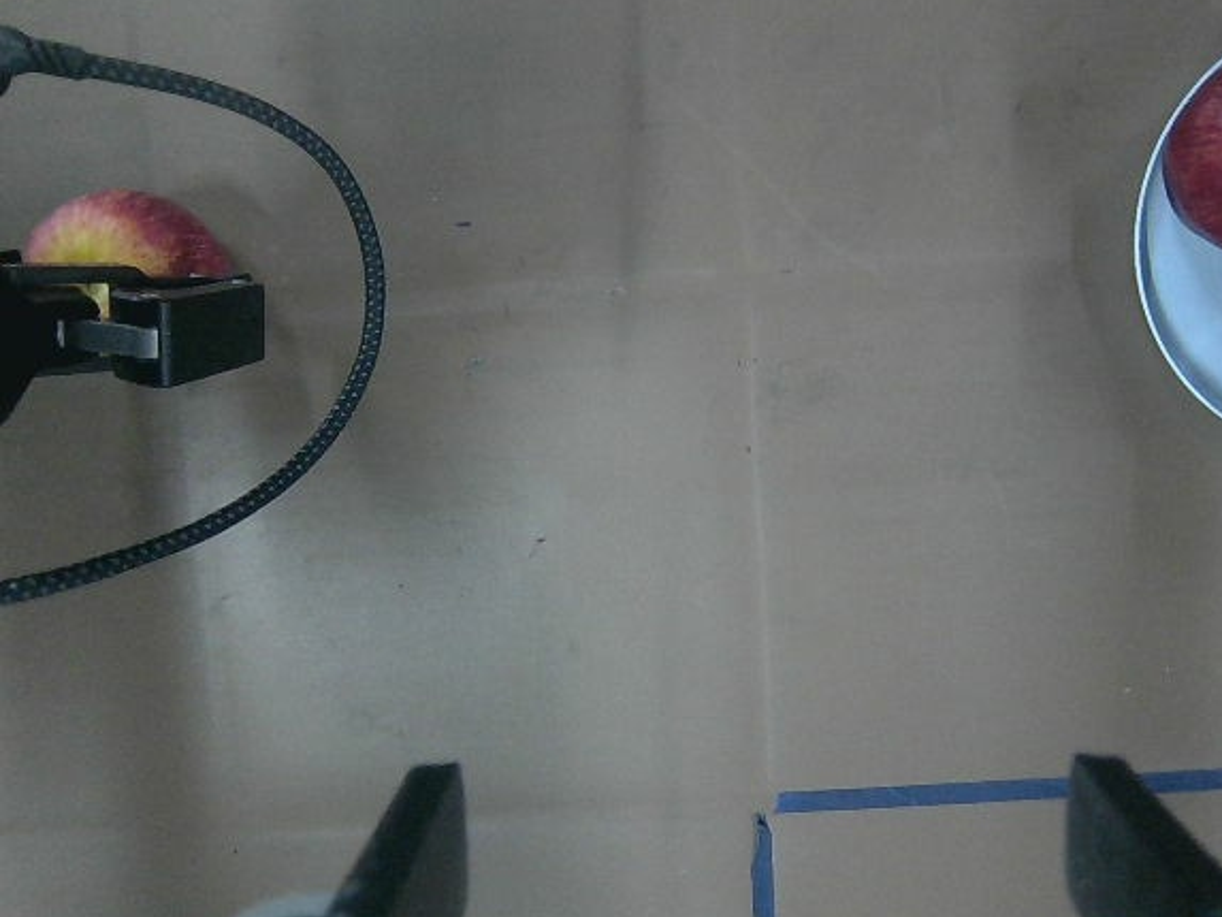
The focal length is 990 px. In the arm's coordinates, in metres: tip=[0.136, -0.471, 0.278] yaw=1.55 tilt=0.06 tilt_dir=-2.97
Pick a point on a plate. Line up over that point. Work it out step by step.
Plate: pixel (1206, 293)
Spot straight below the gripper: (724, 526)
Offset right in the picture ≈ 0.204 m
Offset up in the picture ≈ 0.096 m
Picture right, in the arm's axes = (cos(yaw), sin(yaw)) = (cos(1.55), sin(1.55)) = (0.021, 1.000)
Picture up, in the arm's axes = (-sin(yaw), cos(yaw)) = (-1.000, 0.021)
Move = offset right * picture right + offset up * picture up = 0.204 * (0.021, 1.000) + 0.096 * (-1.000, 0.021) = (-0.092, 0.206) m
Target = tip + move = (0.136, -0.471) + (-0.092, 0.206) = (0.044, -0.265) m
Distance to move = sqrt((-0.092)^2 + 0.206^2) = 0.226 m
Lined up before moving (within 0.02 m)? 0.226 >= 0.02, so no
